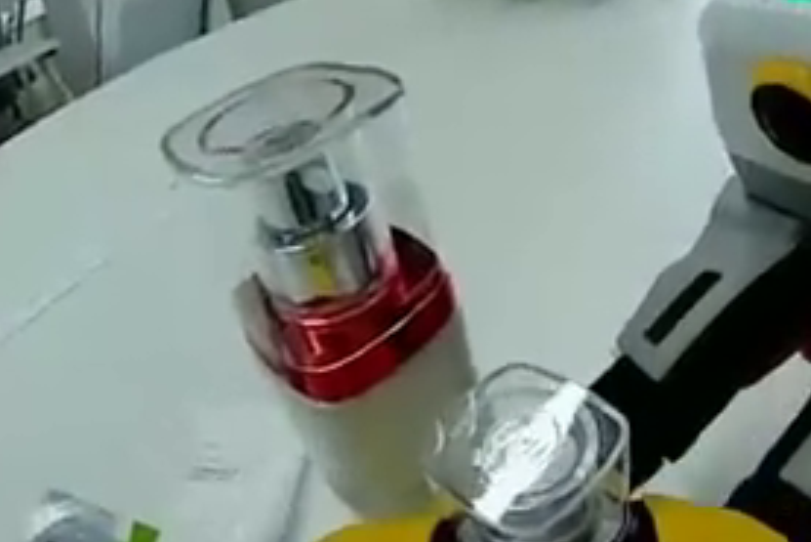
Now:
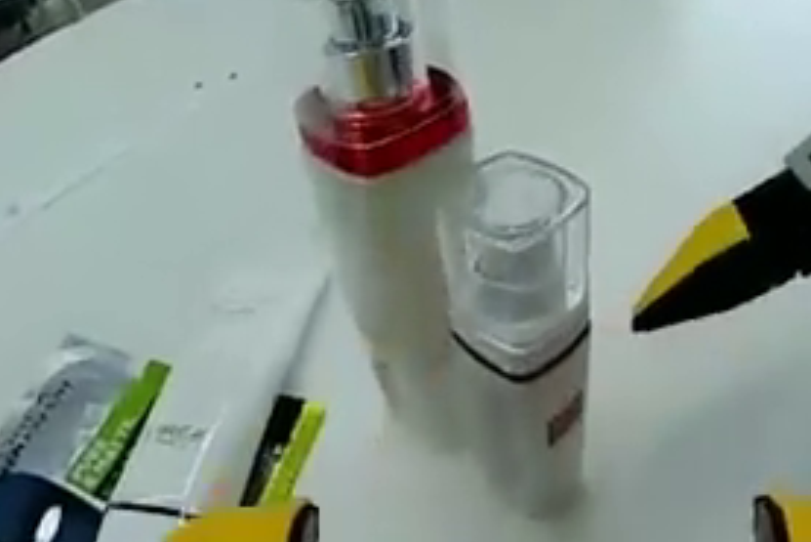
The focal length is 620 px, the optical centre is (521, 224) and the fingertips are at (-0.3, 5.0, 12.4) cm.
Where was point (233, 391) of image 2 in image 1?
out of view
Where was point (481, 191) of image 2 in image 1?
[480, 425]
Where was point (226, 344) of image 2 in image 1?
[212, 510]
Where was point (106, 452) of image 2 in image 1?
out of view
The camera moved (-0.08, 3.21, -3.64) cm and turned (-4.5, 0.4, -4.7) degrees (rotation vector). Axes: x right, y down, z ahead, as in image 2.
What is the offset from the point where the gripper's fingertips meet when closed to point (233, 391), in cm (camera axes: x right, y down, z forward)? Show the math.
Match in image 1: out of view, so can't triangulate
Estimated depth ≈ 20.8 cm
Right of the camera ≈ -10.8 cm
Down from the camera ≈ 6.3 cm
Offset = (right, down, depth) - fingertips = (-10.8, 6.3, 20.8) - (-0.3, 5.0, 12.4) = (-10.5, 1.3, 8.4) cm
Would closing now pinch that exact spot? no
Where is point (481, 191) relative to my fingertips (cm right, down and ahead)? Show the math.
Match in image 1: (480, 425)
Lens distortion: small
Without the rotation = (480, 425) rotated by (4.5, -0.4, 4.7) degrees = (463, 368)
Shift in y = 368 - 191 = 177 px
Pixels from centre = 368 - 224 = 144 px
Depth = (focal length · move down - pixels from centre · move ahead) / shift = (620 · 3.21 - 144 · (-3.64)) / 177 = (1990.2 - (-524.16)) / 177 = 2514.36 / 177 = 14.2 cm
Right of the camera = (x - centre x) · depth / focal length = (481 - 521) · 14.2 / 620 = -0.9 cm
Down from the camera = (y - centre y) · depth / focal length = (191 - 224) · 14.2 / 620 = -0.8 cm
Offset = (right, down, depth) - fingertips = (-0.9, -0.8, 14.2) - (-0.3, 5.0, 12.4) = (-0.6, -5.8, 1.8) cm
Would closing now pinch that exact spot? no
